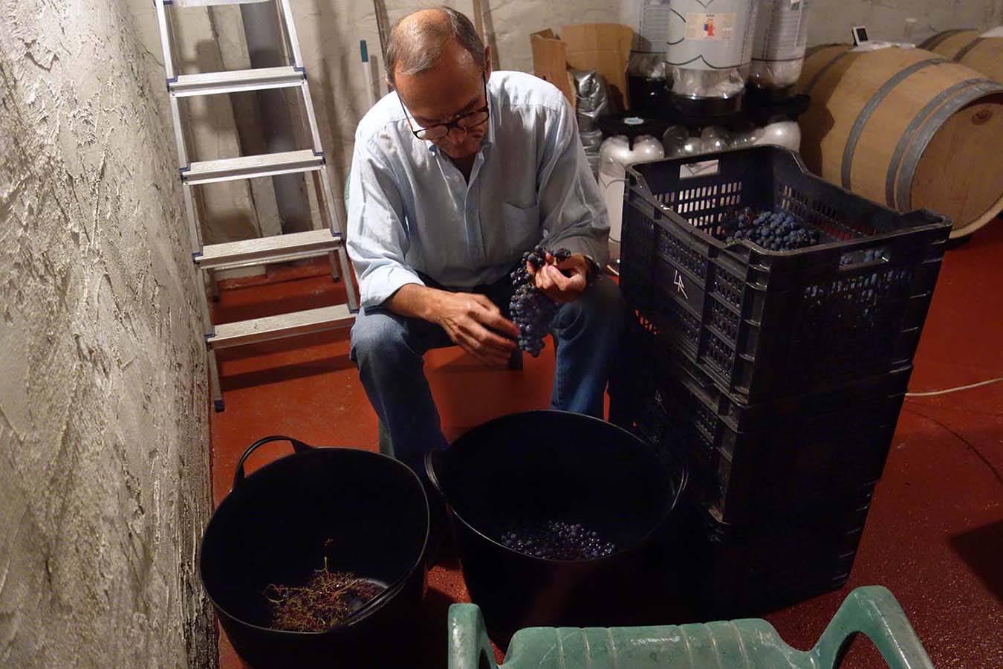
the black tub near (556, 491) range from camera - 1.97 m
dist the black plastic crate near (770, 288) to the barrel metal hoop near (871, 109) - 1.83 m
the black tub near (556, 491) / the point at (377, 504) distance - 0.37 m
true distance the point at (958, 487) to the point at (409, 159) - 1.44 m
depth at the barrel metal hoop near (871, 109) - 3.01 m
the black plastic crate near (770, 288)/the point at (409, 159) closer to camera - the black plastic crate near (770, 288)
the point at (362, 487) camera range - 1.90 m
